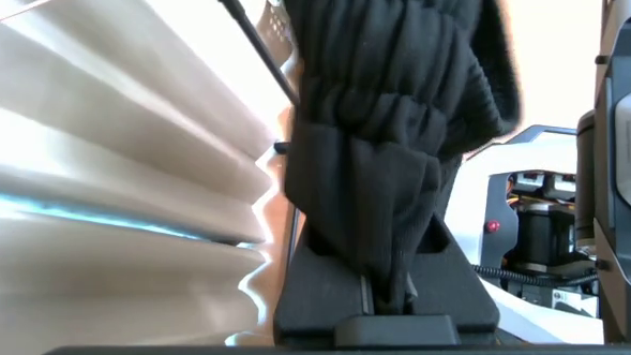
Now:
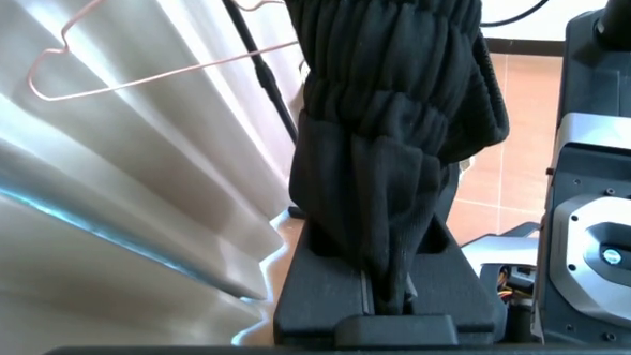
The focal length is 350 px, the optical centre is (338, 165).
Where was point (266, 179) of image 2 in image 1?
[243, 117]
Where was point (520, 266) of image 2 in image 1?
[527, 172]
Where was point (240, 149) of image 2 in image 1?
[207, 86]
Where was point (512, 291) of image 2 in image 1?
[518, 197]
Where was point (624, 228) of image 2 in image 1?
out of view
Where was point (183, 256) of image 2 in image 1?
[167, 217]
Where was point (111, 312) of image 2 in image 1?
[99, 291]
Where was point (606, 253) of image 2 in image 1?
out of view
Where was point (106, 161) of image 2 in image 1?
[36, 122]
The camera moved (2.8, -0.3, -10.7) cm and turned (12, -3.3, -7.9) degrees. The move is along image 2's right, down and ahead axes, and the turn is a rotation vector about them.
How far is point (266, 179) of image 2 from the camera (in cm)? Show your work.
Same point in image 1: (243, 117)
Lens distortion: small
With the camera's turn undone = (243, 117) rotated by (-12, 3.3, 7.9) degrees = (267, 180)
Shift in x = 267 − 266 = 1 px, too small to triangulate
Depth by eye ≈ 115.1 cm
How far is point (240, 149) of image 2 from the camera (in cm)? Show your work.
Same point in image 1: (207, 86)
Lens distortion: small
With the camera's turn undone = (207, 86) rotated by (-12, 3.3, 7.9) degrees = (239, 146)
Shift in y = 146 − 149 = -3 px, too small to triangulate
Depth by eye ≈ 97.8 cm
